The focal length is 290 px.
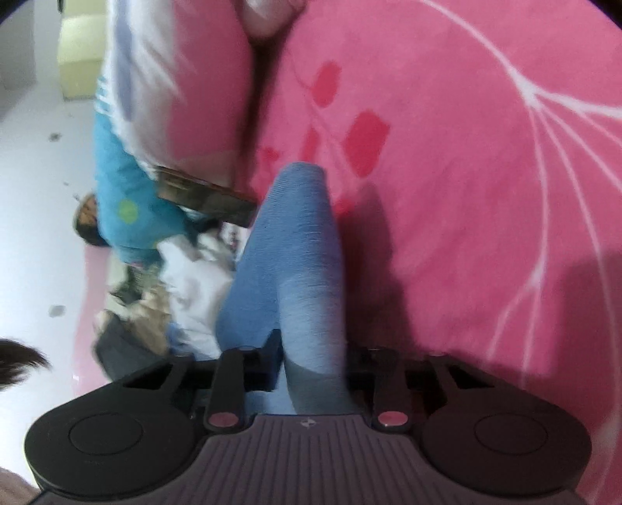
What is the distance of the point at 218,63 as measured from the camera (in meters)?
0.254

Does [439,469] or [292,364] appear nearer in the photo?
[439,469]

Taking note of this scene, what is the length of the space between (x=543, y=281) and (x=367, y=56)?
0.515ft

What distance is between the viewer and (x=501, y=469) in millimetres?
34

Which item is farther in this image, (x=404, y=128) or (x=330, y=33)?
(x=330, y=33)

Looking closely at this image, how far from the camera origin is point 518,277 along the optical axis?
0.079 metres

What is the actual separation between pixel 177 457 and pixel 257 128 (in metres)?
0.374

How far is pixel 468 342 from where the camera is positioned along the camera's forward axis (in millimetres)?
98

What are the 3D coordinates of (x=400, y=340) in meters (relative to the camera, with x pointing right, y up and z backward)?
(0.043, -0.035, -0.133)

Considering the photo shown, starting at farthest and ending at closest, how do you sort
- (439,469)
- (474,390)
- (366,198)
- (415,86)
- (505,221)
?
(366,198)
(415,86)
(505,221)
(474,390)
(439,469)

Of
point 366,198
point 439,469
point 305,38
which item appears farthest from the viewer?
point 305,38

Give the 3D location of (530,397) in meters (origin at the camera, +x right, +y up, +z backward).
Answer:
(0.056, -0.033, -0.053)

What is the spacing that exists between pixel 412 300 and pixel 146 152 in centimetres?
34.2

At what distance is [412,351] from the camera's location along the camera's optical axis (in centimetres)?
12.5

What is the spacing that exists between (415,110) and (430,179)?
0.037m

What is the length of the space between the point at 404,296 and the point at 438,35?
13.0 cm

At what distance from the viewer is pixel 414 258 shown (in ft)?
0.412

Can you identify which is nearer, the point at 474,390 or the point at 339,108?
the point at 474,390

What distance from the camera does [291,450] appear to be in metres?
0.047

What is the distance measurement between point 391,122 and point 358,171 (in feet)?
0.124

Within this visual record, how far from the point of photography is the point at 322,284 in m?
0.101

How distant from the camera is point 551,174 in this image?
0.212 ft

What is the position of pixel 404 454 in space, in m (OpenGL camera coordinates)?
(0.017, -0.035, -0.044)
